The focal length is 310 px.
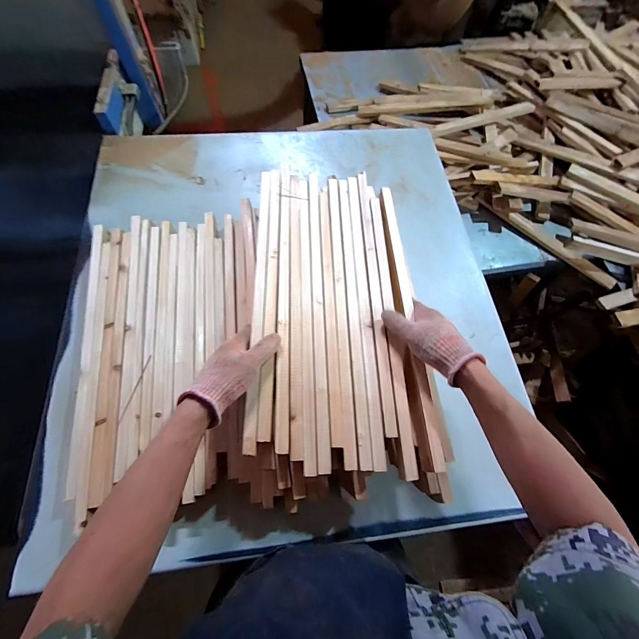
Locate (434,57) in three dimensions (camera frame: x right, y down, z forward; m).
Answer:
(0.527, -1.198, 1.428)

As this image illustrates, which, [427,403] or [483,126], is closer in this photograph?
[427,403]

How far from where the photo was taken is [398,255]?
20.91 inches

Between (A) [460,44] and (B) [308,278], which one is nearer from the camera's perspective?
(B) [308,278]

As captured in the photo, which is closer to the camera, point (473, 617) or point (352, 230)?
point (473, 617)

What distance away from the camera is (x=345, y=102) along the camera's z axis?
121.4 cm

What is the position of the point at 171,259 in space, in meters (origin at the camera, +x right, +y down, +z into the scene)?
(-0.286, -0.116, 0.605)

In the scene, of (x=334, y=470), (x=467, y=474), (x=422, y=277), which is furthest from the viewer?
(x=422, y=277)

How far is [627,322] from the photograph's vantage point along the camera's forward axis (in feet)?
2.688

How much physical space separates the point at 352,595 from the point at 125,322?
51.8 centimetres

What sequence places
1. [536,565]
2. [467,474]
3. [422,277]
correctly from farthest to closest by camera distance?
[422,277]
[467,474]
[536,565]

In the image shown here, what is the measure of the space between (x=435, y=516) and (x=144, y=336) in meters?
0.564

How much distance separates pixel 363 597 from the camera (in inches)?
10.90

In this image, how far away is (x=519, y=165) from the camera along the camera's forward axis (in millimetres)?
993

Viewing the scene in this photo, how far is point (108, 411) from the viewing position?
0.493 meters

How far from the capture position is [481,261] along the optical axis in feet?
3.243

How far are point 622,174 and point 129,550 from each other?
156.1 centimetres

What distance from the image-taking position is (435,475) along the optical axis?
0.477 meters

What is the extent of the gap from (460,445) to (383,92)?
132.9cm

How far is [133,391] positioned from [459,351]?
0.502 metres

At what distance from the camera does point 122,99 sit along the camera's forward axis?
2.630 ft

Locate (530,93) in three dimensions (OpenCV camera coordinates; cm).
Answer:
(77.2, -82.7, 114.3)

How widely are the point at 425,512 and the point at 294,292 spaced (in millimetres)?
408
